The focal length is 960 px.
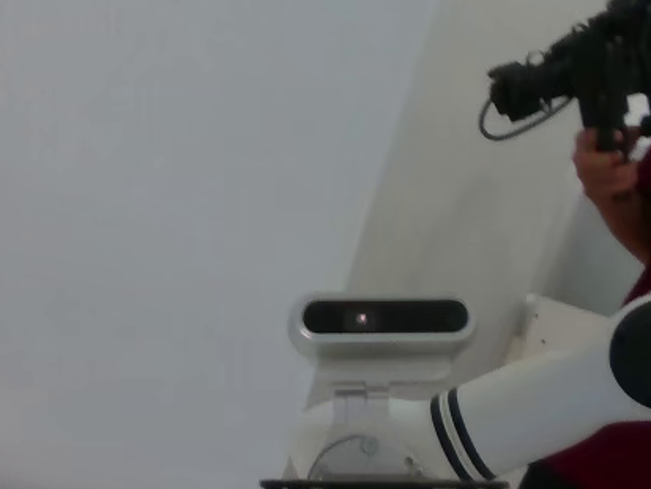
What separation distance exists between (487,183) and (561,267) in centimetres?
36.9

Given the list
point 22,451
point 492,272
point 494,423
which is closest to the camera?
point 494,423

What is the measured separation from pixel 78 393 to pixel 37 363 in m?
0.05

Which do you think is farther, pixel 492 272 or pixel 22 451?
pixel 492 272

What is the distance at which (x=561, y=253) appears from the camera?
7.313 feet

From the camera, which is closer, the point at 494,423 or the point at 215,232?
the point at 494,423

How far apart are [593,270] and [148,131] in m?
1.55

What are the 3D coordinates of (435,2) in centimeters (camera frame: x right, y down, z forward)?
(10.5, -23.1, 92.9)

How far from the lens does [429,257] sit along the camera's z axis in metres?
1.97

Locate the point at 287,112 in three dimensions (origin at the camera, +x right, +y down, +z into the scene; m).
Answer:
(-0.036, -0.125, 0.916)

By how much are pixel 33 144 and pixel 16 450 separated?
28.6cm

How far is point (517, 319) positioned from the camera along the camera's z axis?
1.98 meters

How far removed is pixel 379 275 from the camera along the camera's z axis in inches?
77.06

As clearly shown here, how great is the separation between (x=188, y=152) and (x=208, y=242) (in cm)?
8.7

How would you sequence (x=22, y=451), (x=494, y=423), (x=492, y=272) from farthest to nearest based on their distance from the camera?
(x=492, y=272), (x=22, y=451), (x=494, y=423)

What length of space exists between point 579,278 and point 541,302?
30.2cm

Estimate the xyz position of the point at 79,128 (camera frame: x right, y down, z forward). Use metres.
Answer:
(-0.231, -0.109, 0.906)

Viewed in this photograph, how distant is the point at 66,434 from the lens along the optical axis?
0.89 metres

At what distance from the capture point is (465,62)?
78.42 inches

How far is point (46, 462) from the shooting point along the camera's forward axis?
889mm

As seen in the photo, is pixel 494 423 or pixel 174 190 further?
pixel 174 190

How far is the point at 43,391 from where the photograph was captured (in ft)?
2.93

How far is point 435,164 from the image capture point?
1982 millimetres
